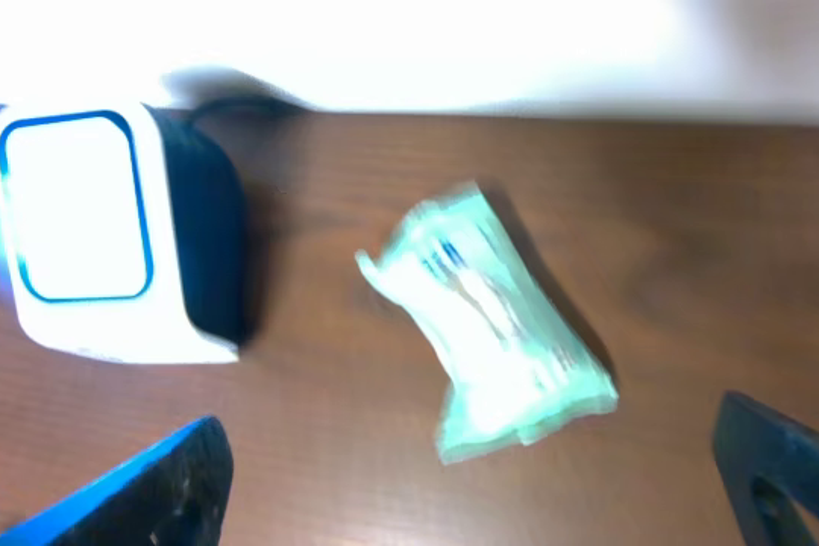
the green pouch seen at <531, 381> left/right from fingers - right by 0.033 m
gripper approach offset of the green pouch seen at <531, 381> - 0.116 m
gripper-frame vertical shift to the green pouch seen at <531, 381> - down by 0.071 m
